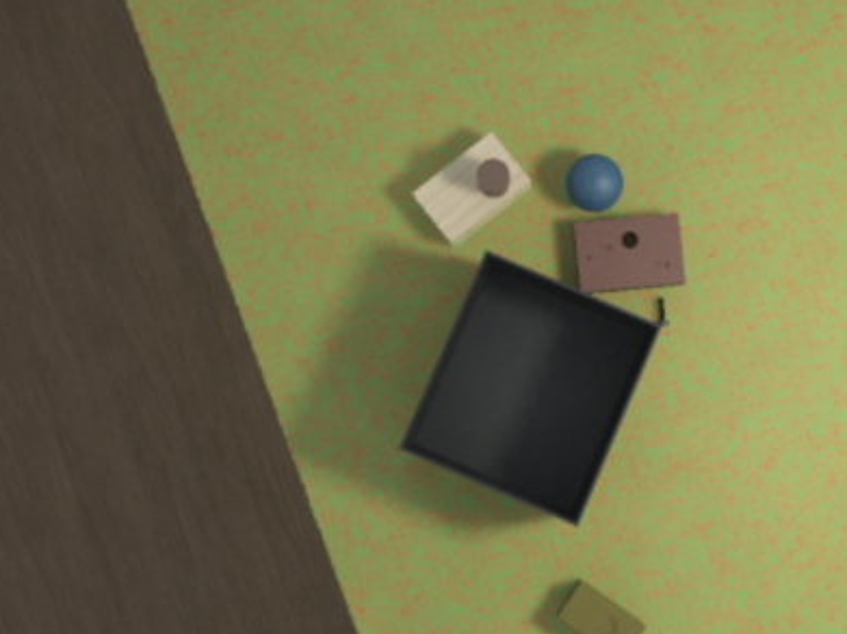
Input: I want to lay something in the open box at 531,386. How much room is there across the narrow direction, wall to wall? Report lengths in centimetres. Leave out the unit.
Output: 16.3
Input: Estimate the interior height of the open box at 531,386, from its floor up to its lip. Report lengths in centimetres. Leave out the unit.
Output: 11.1
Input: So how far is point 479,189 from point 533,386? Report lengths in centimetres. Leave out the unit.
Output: 19.7
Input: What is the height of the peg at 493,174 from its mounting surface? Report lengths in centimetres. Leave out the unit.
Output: 3.9
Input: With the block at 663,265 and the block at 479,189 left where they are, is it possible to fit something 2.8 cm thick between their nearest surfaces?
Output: Yes.
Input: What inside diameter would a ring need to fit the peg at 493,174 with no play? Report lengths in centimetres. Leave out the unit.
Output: 3.1
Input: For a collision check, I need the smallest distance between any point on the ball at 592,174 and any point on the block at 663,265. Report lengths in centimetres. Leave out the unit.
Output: 0.8
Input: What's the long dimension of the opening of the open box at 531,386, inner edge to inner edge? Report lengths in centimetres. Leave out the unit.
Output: 18.4
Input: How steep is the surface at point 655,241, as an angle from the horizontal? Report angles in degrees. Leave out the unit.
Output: 0
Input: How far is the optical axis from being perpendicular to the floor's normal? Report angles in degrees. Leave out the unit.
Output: 84
